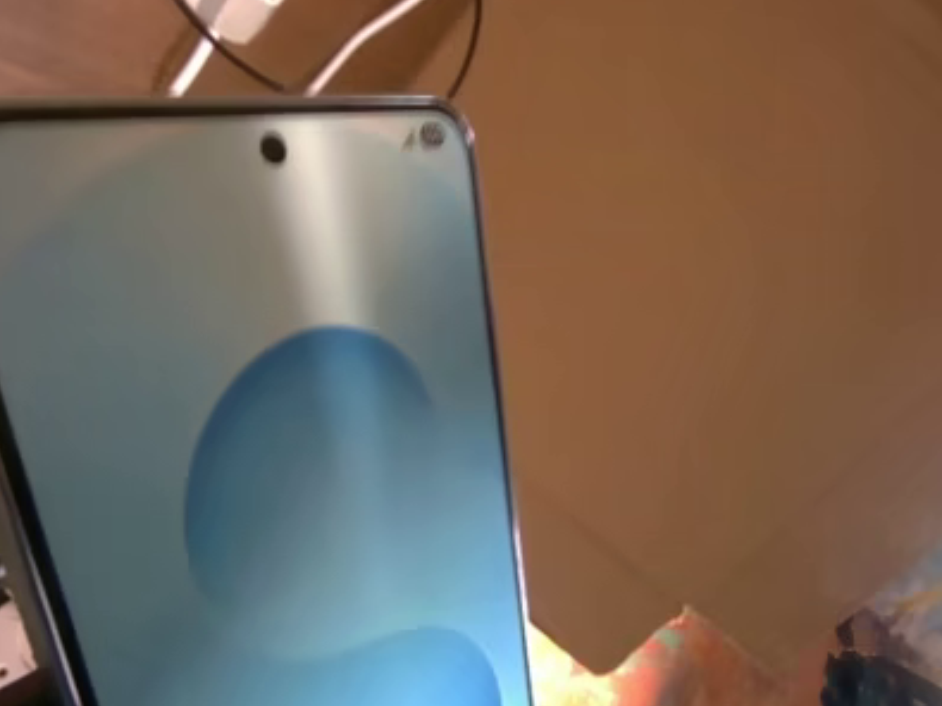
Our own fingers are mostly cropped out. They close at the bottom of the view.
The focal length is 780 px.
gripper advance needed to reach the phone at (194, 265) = 0.9 cm.
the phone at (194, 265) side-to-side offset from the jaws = 3.1 cm left.
